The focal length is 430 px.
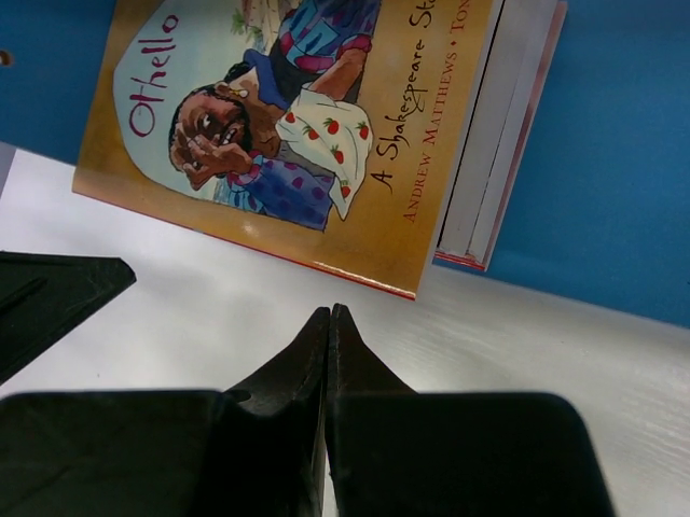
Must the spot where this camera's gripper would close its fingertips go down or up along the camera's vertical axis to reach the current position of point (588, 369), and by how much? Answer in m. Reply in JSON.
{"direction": "down", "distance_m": 0.027}

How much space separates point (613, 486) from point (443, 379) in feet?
0.260

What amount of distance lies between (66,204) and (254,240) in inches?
12.76

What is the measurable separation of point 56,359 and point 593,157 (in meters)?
0.417

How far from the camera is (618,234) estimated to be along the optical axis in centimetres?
17.4

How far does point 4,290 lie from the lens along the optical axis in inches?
6.68

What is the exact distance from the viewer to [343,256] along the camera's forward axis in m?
0.139

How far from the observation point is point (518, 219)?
0.195 meters

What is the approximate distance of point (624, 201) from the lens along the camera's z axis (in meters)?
0.174

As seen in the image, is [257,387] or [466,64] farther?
[466,64]

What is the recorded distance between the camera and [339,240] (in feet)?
0.459

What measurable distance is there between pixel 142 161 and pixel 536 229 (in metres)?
0.181

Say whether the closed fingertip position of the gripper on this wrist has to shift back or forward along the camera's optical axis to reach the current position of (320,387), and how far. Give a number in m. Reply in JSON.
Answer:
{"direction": "back", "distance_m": 0.068}

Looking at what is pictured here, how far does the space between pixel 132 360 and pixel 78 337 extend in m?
0.073

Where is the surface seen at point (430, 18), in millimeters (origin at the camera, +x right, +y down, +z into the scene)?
(26, -74, 129)

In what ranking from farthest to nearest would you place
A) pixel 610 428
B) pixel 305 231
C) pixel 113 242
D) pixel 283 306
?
pixel 113 242 > pixel 283 306 > pixel 610 428 > pixel 305 231

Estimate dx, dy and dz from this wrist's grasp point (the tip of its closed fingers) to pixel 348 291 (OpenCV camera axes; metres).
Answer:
(0.006, -0.003, 0.091)

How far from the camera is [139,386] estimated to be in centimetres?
30.8

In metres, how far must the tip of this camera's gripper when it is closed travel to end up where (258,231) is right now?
0.042

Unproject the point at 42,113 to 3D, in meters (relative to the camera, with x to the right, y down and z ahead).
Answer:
(-0.146, -0.071, 0.201)

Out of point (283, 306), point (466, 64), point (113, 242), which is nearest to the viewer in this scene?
point (466, 64)

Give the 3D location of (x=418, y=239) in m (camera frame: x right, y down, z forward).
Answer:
(0.021, -0.007, 0.127)

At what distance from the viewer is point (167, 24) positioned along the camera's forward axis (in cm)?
19.3

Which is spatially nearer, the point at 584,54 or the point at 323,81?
the point at 323,81

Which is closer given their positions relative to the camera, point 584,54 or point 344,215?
point 344,215

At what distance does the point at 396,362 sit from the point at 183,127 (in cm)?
15.1

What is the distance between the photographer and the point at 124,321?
0.325 m
